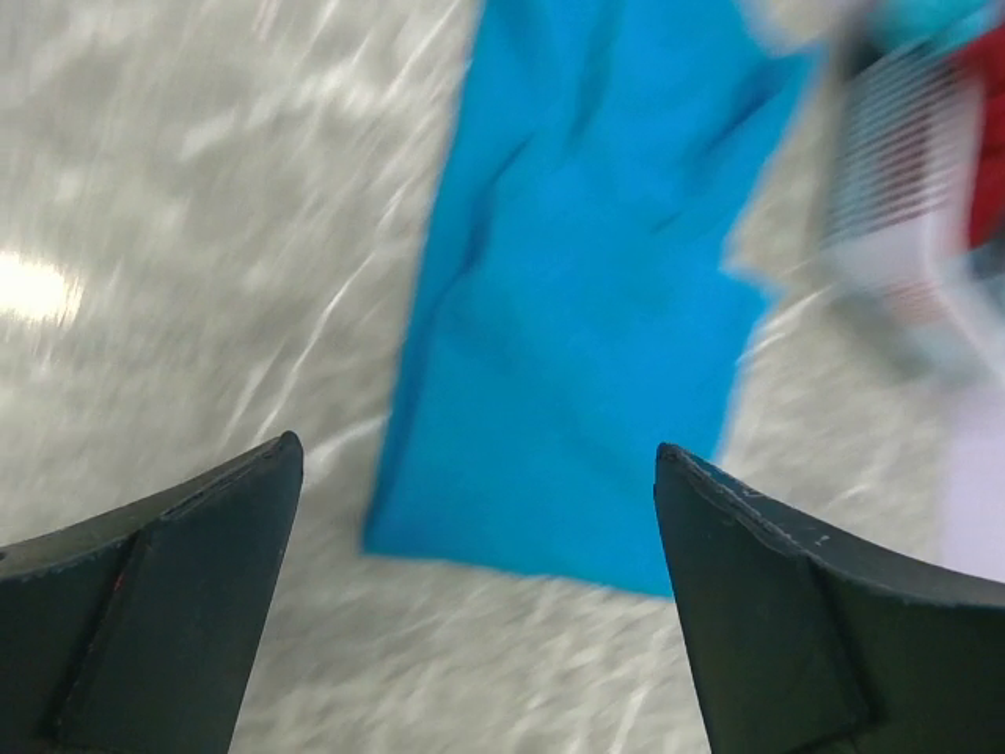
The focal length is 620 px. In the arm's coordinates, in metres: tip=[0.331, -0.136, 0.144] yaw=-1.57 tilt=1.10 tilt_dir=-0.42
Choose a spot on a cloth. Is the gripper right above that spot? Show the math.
Cloth: at (581, 325)
Going straight down, the gripper lands at: (290, 438)
Error right in the image ≈ 0.137 m
Error up in the image ≈ 0.058 m
Image right, in the arm's axes = (cos(yaw), sin(yaw)) = (cos(-1.57), sin(-1.57)) = (0.001, -1.000)
Image up, in the arm's axes = (-sin(yaw), cos(yaw)) = (1.000, 0.001)
Move = error right * image right + error up * image up = 0.137 * (0.001, -1.000) + 0.058 * (1.000, 0.001) = (0.058, -0.137) m
New position = tip + move = (0.331, -0.136) + (0.058, -0.137) = (0.389, -0.273) m
Distance to move = sqrt(0.058^2 + (-0.137)^2) = 0.149 m
Lined up (within 0.02 m)? 0.149 >= 0.02, so no
